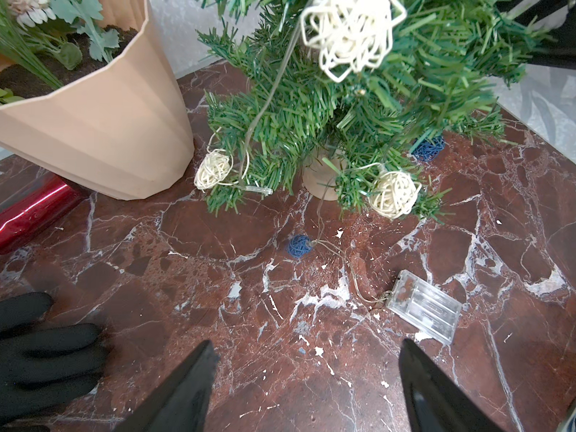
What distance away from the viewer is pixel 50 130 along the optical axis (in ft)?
0.709

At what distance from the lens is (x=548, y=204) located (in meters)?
0.352

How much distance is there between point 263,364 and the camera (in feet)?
0.930

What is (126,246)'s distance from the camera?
34.2 centimetres

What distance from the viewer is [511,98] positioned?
0.470 metres

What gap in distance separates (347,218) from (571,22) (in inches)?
10.17

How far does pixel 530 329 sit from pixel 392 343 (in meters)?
0.181

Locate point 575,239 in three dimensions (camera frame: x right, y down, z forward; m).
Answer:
(0.430, 0.033, 0.329)

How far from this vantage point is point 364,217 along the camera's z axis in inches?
13.77

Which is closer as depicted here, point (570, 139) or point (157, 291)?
point (157, 291)

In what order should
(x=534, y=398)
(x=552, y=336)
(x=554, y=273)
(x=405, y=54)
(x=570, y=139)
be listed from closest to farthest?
(x=405, y=54) → (x=534, y=398) → (x=552, y=336) → (x=554, y=273) → (x=570, y=139)

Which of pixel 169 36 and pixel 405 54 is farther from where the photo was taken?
pixel 169 36

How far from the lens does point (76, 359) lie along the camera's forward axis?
276 mm

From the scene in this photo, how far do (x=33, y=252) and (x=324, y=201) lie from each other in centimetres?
39.2

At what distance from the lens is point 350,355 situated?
28.4cm

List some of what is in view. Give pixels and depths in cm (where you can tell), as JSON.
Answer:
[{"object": "counter", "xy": [223, 299], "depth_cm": 31.2}, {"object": "string lights", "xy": [395, 193]}]

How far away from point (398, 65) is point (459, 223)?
0.317m

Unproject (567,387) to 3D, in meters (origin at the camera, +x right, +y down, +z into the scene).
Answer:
(0.331, 0.190, 0.262)
